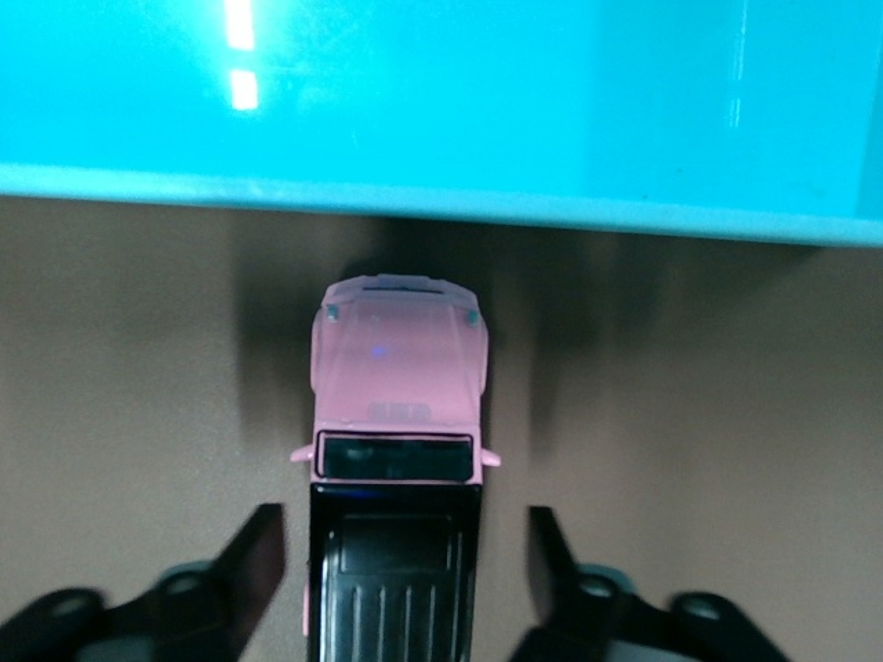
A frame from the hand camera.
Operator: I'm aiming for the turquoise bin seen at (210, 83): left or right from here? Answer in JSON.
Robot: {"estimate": "left"}
